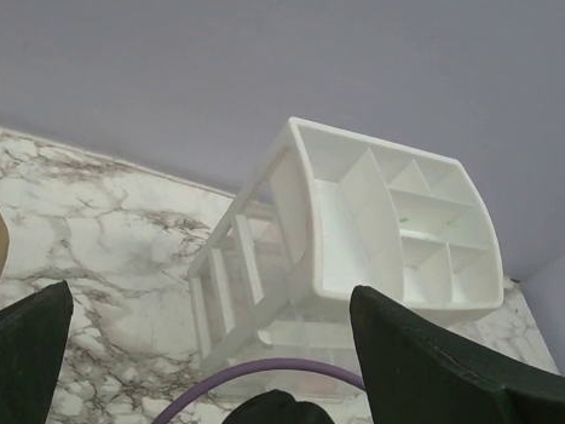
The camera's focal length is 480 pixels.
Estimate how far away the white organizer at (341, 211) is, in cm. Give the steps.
Real size ≈ 31.3 cm
Edges: (205, 247), (496, 239)
Size in the image = √((496 - 205)² + (247 - 239)²) = 291 px
Distance from the camera = focal length × real size / size in the image = 480 × 31.3 / 291 = 51.6 cm
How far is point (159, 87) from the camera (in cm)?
60.7
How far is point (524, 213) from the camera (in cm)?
80.9
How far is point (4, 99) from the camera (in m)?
0.615
